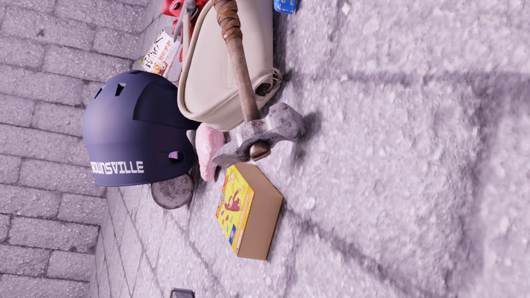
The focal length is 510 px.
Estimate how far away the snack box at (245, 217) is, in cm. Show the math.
Opposite edges: (259, 169), (237, 256)
Real span ≈ 12.4 cm
Span in the image = sqrt((259 - 237)^2 + (256 - 169)^2) = 90 px
Depth = focal length * real span / span in the image = 510 * 12.4 / 90 = 70.3 cm
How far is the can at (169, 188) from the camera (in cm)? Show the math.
Opposite edges: (152, 198), (194, 184)
Real span ≈ 9.4 cm
Span in the image = sqrt((194 - 152)^2 + (198 - 184)^2) = 44 px
Depth = focal length * real span / span in the image = 510 * 9.4 / 44 = 109.0 cm
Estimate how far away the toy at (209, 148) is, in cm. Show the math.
Opposite edges: (218, 130), (203, 180)
Real span ≈ 9.6 cm
Span in the image = sqrt((218 - 203)^2 + (180 - 130)^2) = 52 px
Depth = focal length * real span / span in the image = 510 * 9.6 / 52 = 94.2 cm
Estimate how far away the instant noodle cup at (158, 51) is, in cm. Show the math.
Opposite edges: (170, 27), (170, 81)
Real span ≈ 15.3 cm
Span in the image = 81 - 27 = 54 px
Depth = focal length * real span / span in the image = 510 * 15.3 / 54 = 144.5 cm
